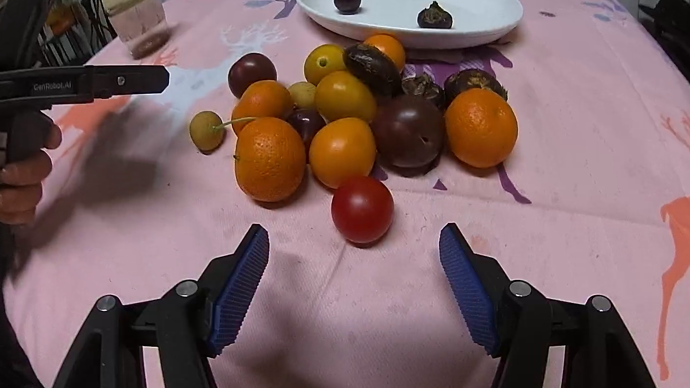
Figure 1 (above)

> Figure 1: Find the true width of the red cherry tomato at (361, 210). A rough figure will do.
Probably around 3 cm.
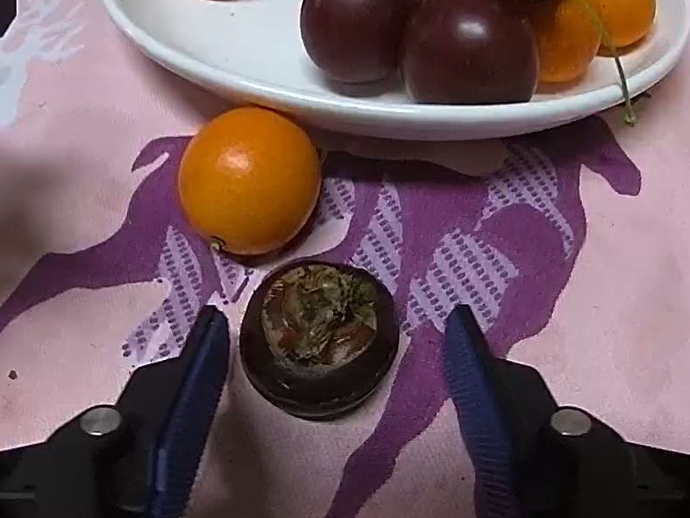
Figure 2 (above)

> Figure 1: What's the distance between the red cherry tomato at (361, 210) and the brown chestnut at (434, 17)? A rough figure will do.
Estimated: 22 cm.
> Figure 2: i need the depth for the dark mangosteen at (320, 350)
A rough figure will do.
Depth: 11 cm.
